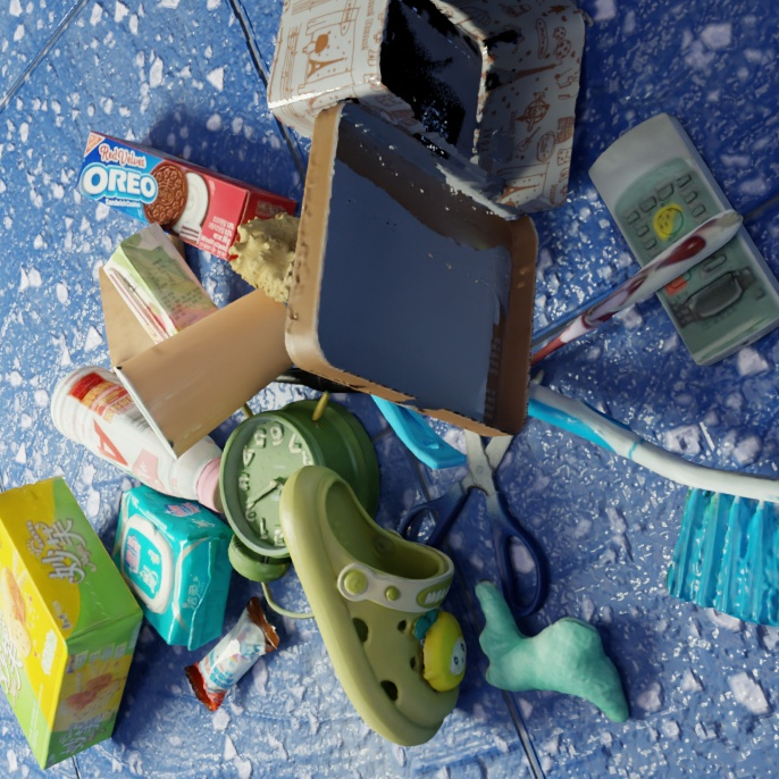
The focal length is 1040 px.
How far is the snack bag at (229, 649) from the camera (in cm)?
81.0
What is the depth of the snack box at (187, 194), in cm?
82.3
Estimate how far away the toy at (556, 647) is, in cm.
62.1
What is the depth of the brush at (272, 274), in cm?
67.7
